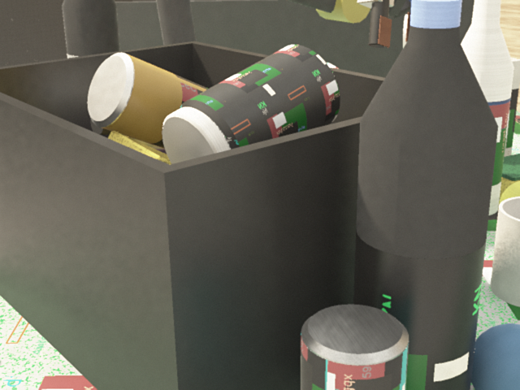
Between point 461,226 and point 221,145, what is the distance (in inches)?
7.30

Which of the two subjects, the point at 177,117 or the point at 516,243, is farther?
the point at 516,243

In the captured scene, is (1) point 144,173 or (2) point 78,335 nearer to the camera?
(1) point 144,173

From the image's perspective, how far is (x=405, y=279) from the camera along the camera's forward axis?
0.47 m

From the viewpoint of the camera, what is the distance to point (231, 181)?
0.46 metres

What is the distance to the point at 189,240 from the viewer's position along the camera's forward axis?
44.6 centimetres

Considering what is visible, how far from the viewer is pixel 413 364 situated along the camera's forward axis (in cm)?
48.5

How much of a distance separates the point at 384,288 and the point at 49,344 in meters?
0.34

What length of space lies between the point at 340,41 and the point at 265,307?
1219 mm

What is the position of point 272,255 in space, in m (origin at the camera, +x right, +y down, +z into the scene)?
(0.009, 0.042, 0.498)

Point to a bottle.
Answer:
(426, 198)

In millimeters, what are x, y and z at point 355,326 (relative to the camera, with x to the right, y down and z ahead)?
(59, 81, 445)

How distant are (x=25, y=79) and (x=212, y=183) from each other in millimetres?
391

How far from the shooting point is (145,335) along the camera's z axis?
0.49 m

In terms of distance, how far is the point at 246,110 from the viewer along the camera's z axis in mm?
550

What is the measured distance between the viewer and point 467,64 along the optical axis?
0.44 meters

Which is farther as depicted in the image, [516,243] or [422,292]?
[516,243]

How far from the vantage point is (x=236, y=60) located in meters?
0.81
